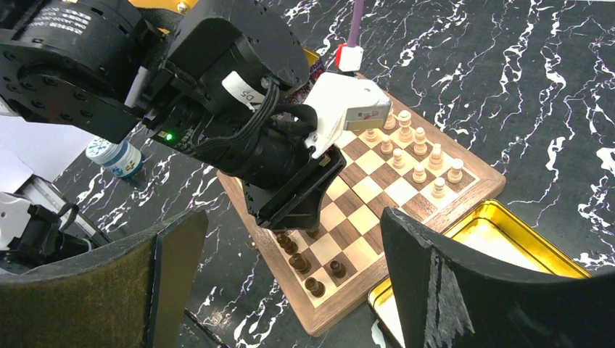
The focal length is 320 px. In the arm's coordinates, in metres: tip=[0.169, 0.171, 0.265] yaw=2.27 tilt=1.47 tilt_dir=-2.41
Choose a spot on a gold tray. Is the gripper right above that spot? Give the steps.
Gold tray: pixel (489, 230)
Where the gripper would land: (366, 303)
Gap right in the image ~ 0.143 m
Gap up in the image ~ 0.073 m
Image right, in the arm's axes = (cos(yaw), sin(yaw)) = (cos(2.27), sin(2.27)) = (-0.644, 0.765)
Image up, in the arm's axes = (-sin(yaw), cos(yaw)) = (-0.765, -0.644)
Move = gap right * image right + gap up * image up = 0.143 * (-0.644, 0.765) + 0.073 * (-0.765, -0.644) = (-0.148, 0.062) m
Goal = tip + move = (0.169, 0.171) + (-0.148, 0.062) = (0.021, 0.233) m
Distance to move = sqrt((-0.148)**2 + 0.062**2) = 0.160 m
Lined up (within 0.02 m)? 0.160 >= 0.02, so no
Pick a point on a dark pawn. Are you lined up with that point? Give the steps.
Dark pawn: pixel (315, 286)
Where the gripper would land: (366, 303)
Gap right in the image ~ -0.050 m
Gap up in the image ~ 0.020 m
Image right, in the arm's axes = (cos(yaw), sin(yaw)) = (cos(2.27), sin(2.27)) = (-0.644, 0.765)
Image up, in the arm's axes = (-sin(yaw), cos(yaw)) = (-0.765, -0.644)
Move = gap right * image right + gap up * image up = -0.050 * (-0.644, 0.765) + 0.020 * (-0.765, -0.644) = (0.017, -0.051) m
Goal = tip + move = (0.169, 0.171) + (0.017, -0.051) = (0.186, 0.120) m
Distance to move = sqrt(0.017**2 + (-0.051)**2) = 0.054 m
Lined up (within 0.02 m)? 0.054 >= 0.02, so no
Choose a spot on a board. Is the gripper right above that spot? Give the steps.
Board: pixel (372, 186)
Where the gripper would land: (366, 303)
Gap right in the image ~ 0.022 m
Gap up in the image ~ 0.145 m
Image right, in the arm's axes = (cos(yaw), sin(yaw)) = (cos(2.27), sin(2.27)) = (-0.644, 0.765)
Image up, in the arm's axes = (-sin(yaw), cos(yaw)) = (-0.765, -0.644)
Move = gap right * image right + gap up * image up = 0.022 * (-0.644, 0.765) + 0.145 * (-0.765, -0.644) = (-0.125, -0.077) m
Goal = tip + move = (0.169, 0.171) + (-0.125, -0.077) = (0.044, 0.094) m
Distance to move = sqrt((-0.125)**2 + (-0.077)**2) = 0.147 m
Lined up (within 0.02 m)? 0.147 >= 0.02, so no
